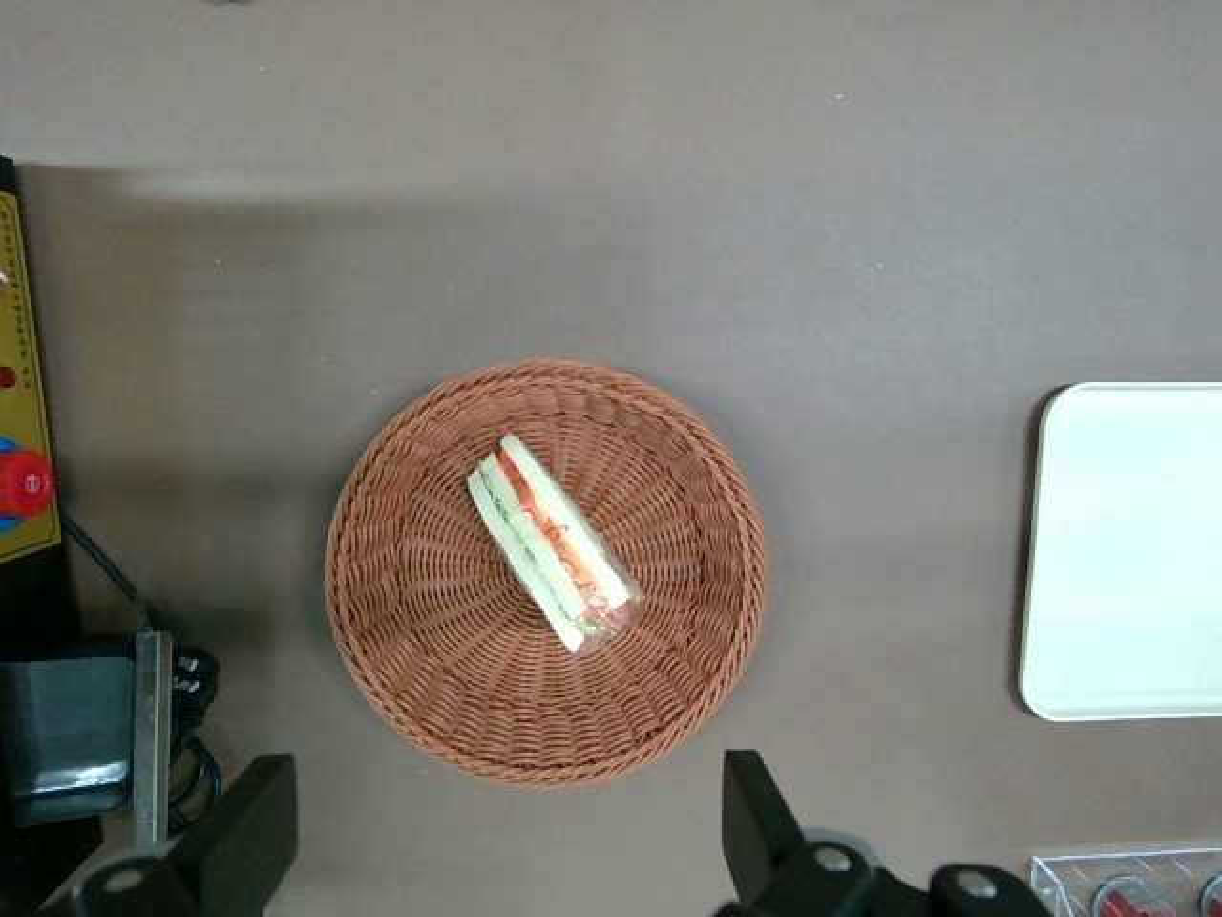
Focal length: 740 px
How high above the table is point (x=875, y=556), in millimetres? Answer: 0
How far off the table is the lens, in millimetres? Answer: 533
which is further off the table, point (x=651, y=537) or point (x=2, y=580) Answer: point (x=2, y=580)
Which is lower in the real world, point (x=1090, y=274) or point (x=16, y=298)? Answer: point (x=1090, y=274)
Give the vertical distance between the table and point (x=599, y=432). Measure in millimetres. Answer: 15
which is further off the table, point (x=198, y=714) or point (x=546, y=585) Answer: point (x=546, y=585)
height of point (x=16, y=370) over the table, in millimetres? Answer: 36
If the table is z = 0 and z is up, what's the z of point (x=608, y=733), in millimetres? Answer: 36
